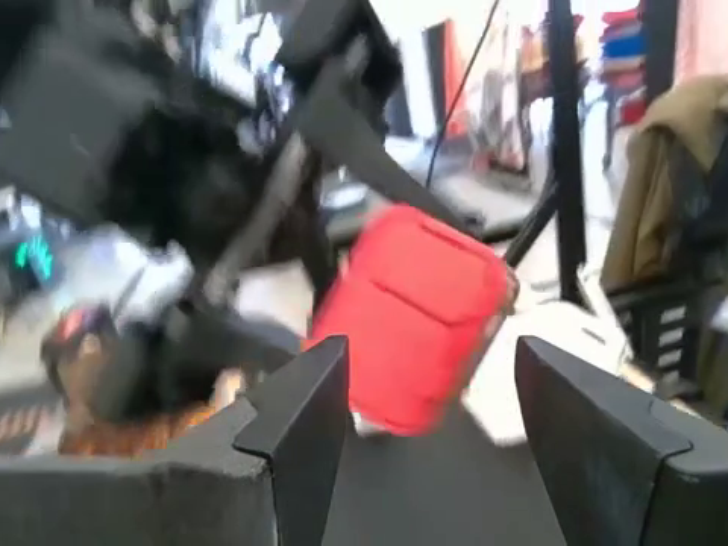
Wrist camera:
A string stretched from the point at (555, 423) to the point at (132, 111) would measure 14.7 centimeters.
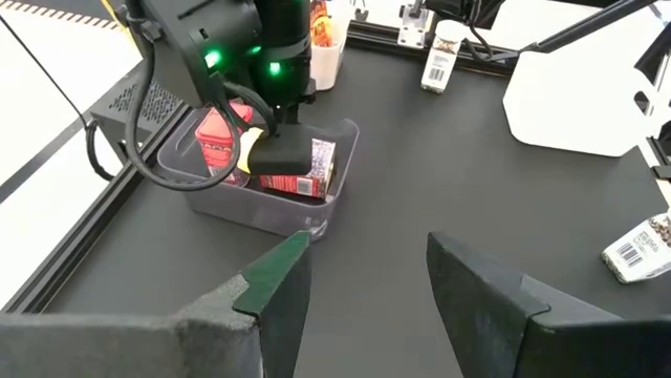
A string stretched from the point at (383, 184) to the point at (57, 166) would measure 165.5 centimeters.
